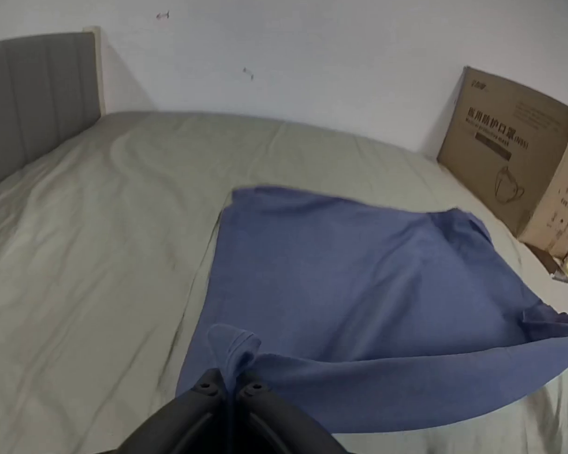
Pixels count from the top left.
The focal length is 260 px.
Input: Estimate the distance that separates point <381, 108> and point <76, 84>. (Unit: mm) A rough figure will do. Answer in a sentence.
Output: My estimate is 1156 mm.
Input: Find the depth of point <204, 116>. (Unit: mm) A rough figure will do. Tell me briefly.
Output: 885 mm, roughly.
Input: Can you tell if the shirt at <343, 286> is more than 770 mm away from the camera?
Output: nope
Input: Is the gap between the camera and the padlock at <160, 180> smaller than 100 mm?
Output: I'd need a view that shows the padlock, and this one doesn't.
